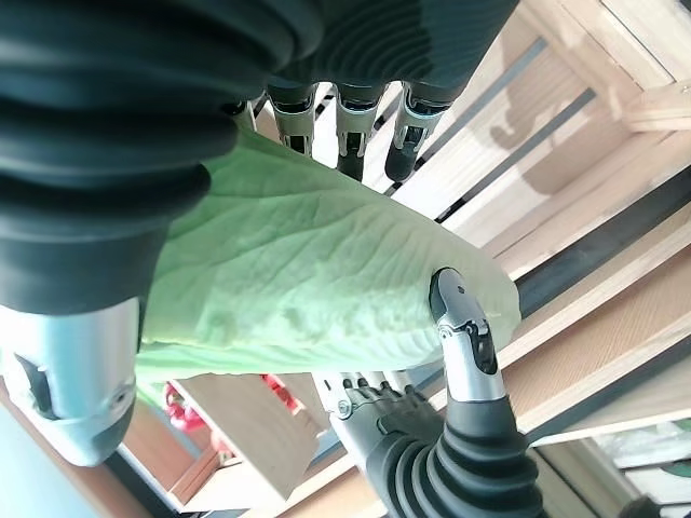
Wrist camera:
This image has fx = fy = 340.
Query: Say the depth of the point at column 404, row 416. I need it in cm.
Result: about 17.1 centimetres
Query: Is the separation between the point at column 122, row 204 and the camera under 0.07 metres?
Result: yes
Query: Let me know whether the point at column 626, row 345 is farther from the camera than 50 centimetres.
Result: no
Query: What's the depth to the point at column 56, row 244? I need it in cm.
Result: about 5.0 centimetres
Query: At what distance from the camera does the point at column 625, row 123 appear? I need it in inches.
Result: about 14.7 inches
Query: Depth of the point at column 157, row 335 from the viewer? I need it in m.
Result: about 0.085 metres
